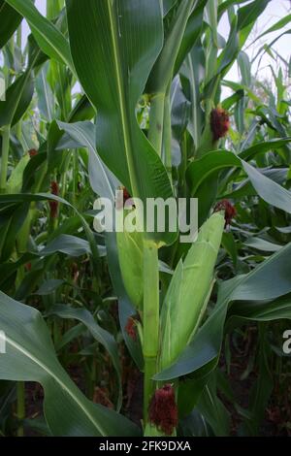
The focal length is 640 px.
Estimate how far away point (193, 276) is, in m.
0.885
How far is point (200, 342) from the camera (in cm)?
87.3
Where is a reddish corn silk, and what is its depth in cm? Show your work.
Location: (164, 409)
Edge pixels: (163, 386), (167, 435)
Apparent size = sqrt((167 - 163)**2 + (435 - 386)**2) = 49 px
Real size ~ 6.6 cm
Distance = focal length * real size / apparent size = 640 * 6.6 / 49 = 86.2 cm
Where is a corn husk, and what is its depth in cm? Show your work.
Location: (190, 292)
Edge pixels: (163, 368), (217, 212)
Apparent size = sqrt((217 - 163)**2 + (368 - 212)**2) = 165 px
Real size ~ 22.9 cm
Distance = focal length * real size / apparent size = 640 * 22.9 / 165 = 88.8 cm
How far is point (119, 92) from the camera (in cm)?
82.1
